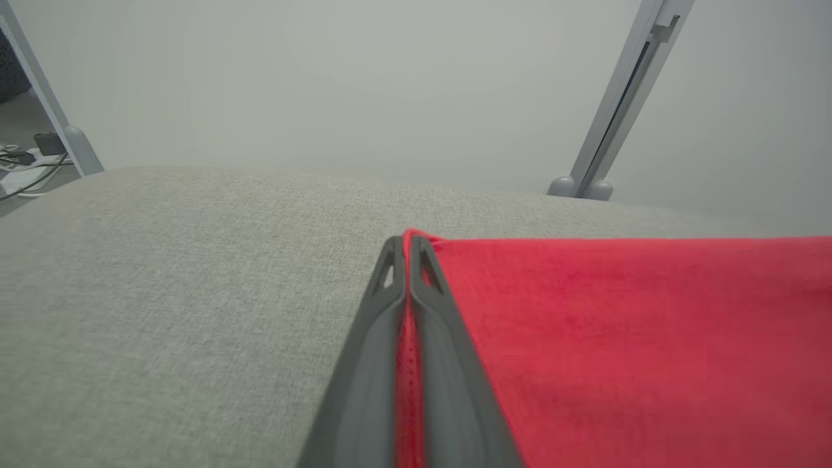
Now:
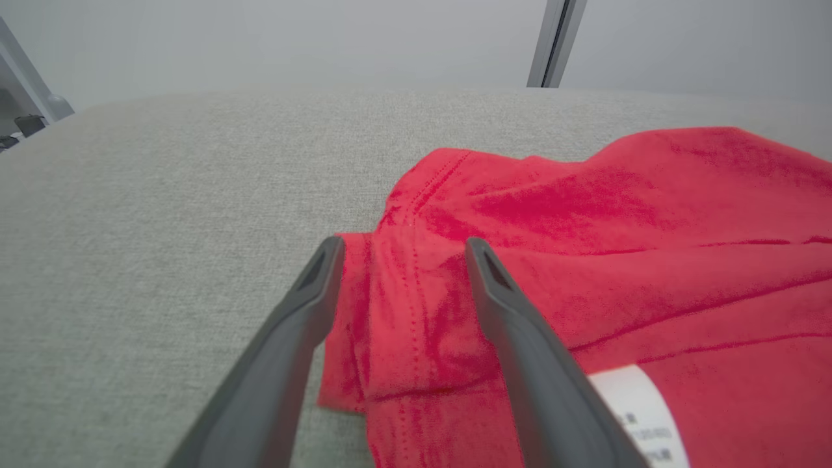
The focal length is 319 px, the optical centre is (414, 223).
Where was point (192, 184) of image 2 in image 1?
[182, 384]
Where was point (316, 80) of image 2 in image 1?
[349, 144]
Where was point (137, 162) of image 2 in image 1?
[120, 312]
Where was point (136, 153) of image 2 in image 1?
[123, 291]
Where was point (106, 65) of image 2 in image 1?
[133, 102]
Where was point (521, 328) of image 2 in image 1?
moved
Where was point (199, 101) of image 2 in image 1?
[217, 198]
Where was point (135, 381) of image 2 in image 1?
out of view
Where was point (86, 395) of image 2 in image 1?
out of view
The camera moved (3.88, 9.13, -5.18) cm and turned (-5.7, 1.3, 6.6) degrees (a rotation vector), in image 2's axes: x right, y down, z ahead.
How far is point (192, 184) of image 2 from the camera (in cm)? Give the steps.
In image 1: (182, 384)
Lens distortion: small
With the camera's turn undone = (182, 384) rotated by (5.7, -1.3, -6.6) degrees = (200, 373)
Shift in y = 373 − 184 = 189 px
Pixels from centre = 373 − 223 = 150 px
Depth = (focal length × move down − pixels from centre × move ahead) / shift = (319 × 9.13 − 150 × (-5.18)) / 189 = (2912.47 − (-777)) / 189 = 3689.47 / 189 = 19.5 cm
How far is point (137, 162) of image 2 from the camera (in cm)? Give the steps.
In image 1: (120, 312)
Lens distortion: too large to triangulate
Depth ≈ 21.5 cm
